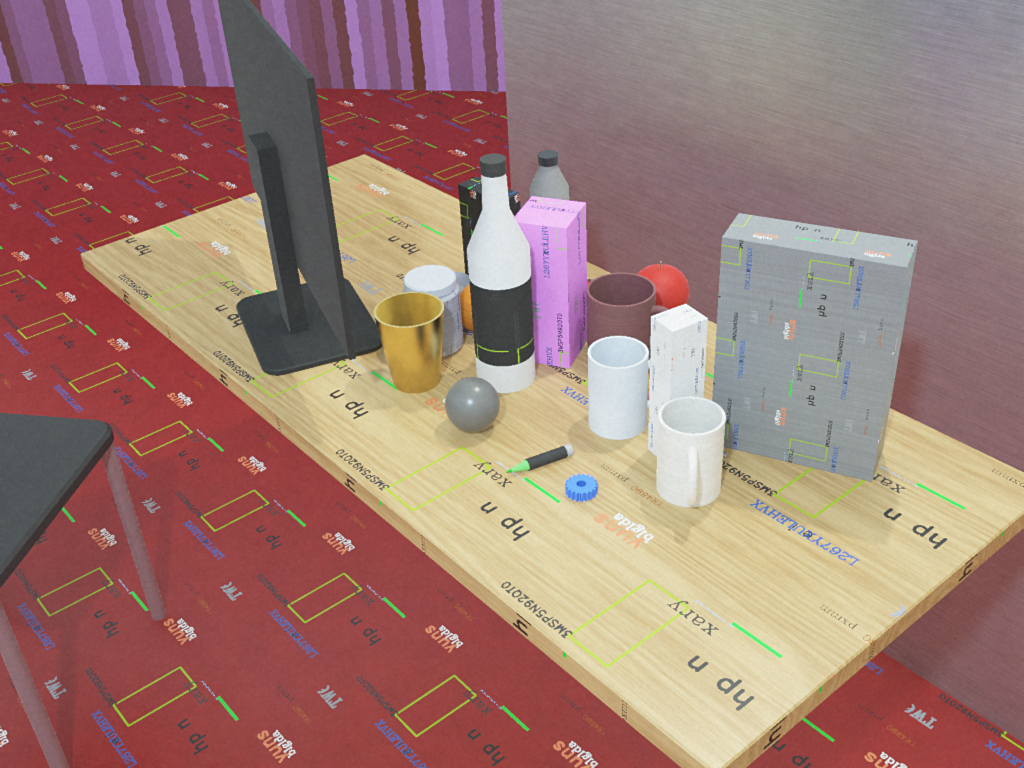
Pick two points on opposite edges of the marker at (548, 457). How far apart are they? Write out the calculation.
Real size: about 8.3 cm
Edges: (506, 472), (572, 449)
Apparent size = sqrt((572 - 506)^2 + (472 - 449)^2) = 70 px
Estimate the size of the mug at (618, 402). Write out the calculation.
Real size: about 12.3 cm
Edges: (618, 336), (618, 439)
Apparent size = 439 - 336 = 103 px
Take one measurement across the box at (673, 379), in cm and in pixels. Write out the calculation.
Real size: about 5.8 cm
Edges: (650, 379), (703, 381)
Apparent size = sqrt((703 - 650)^2 + (381 - 379)^2) = 53 px
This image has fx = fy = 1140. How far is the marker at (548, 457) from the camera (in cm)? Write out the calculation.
Distance = focal length * real size / apparent size = 1140 * 8.3 / 70 = 135.2 cm
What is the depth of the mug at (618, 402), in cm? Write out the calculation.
Distance = focal length * real size / apparent size = 1140 * 12.3 / 103 = 136.1 cm
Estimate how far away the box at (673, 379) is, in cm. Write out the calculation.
Distance = focal length * real size / apparent size = 1140 * 5.8 / 53 = 124.8 cm
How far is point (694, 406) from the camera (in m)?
1.254
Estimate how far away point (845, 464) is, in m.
1.269
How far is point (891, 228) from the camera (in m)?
1.706
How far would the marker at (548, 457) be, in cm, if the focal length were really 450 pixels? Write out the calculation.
Distance = focal length * real size / apparent size = 450 * 8.3 / 70 = 53.4 cm
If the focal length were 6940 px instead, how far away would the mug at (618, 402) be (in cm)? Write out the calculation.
Distance = focal length * real size / apparent size = 6940 * 12.3 / 103 = 828.8 cm
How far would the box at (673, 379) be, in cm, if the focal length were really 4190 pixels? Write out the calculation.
Distance = focal length * real size / apparent size = 4190 * 5.8 / 53 = 458.5 cm
